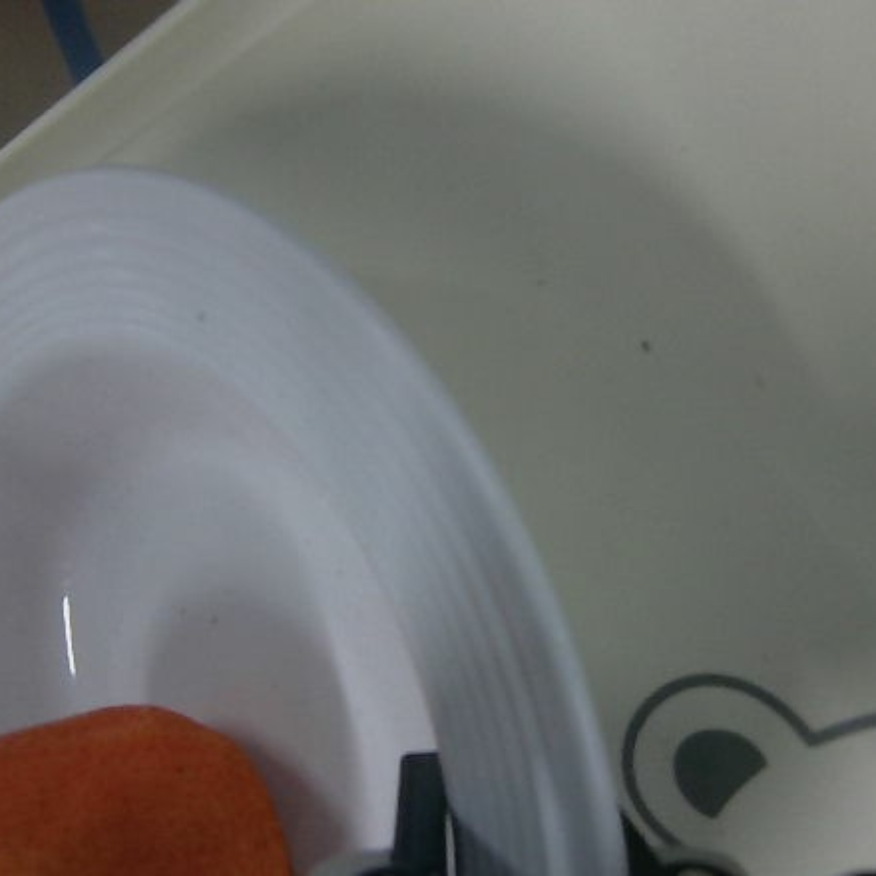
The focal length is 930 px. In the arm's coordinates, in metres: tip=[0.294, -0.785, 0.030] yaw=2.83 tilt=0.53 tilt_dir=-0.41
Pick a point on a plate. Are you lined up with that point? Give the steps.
Plate: at (176, 478)
Where the gripper would land: (548, 768)
Error right in the picture ~ -0.087 m
Error up in the picture ~ 0.056 m
Picture right, in the arm's axes = (cos(yaw), sin(yaw)) = (cos(2.83), sin(2.83)) = (-0.952, 0.307)
Picture up, in the arm's axes = (-sin(yaw), cos(yaw)) = (-0.307, -0.952)
Move = error right * picture right + error up * picture up = -0.087 * (-0.952, 0.307) + 0.056 * (-0.307, -0.952) = (0.066, -0.080) m
New position = tip + move = (0.294, -0.785) + (0.066, -0.080) = (0.360, -0.865) m
Distance to move = sqrt(0.066**2 + (-0.080)**2) = 0.104 m
Lined up (within 0.02 m)? 0.104 >= 0.02, so no
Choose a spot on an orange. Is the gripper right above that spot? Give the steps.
Orange: at (56, 837)
Where the gripper would land: (548, 768)
Error right in the picture ~ -0.072 m
Error up in the picture ~ -0.005 m
Picture right, in the arm's axes = (cos(yaw), sin(yaw)) = (cos(2.83), sin(2.83)) = (-0.952, 0.307)
Picture up, in the arm's axes = (-sin(yaw), cos(yaw)) = (-0.307, -0.952)
Move = error right * picture right + error up * picture up = -0.072 * (-0.952, 0.307) + (-0.005) * (-0.307, -0.952) = (0.070, -0.017) m
New position = tip + move = (0.294, -0.785) + (0.070, -0.017) = (0.364, -0.802) m
Distance to move = sqrt(0.070**2 + (-0.017)**2) = 0.072 m
Lined up (within 0.02 m)? 0.072 >= 0.02, so no
